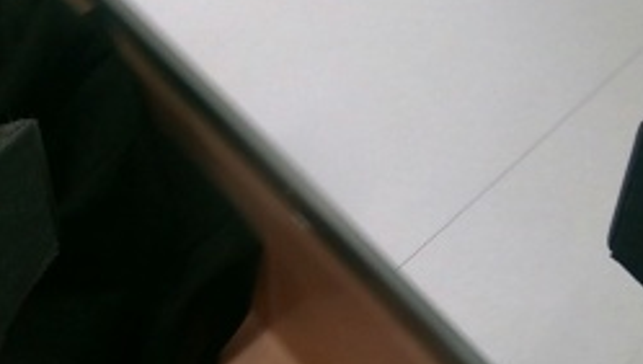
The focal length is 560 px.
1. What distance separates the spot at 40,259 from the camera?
8.0 cm.
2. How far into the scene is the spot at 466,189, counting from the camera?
26.5 cm.
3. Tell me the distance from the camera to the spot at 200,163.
16.5 cm.
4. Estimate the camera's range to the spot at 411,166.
26.6 cm.
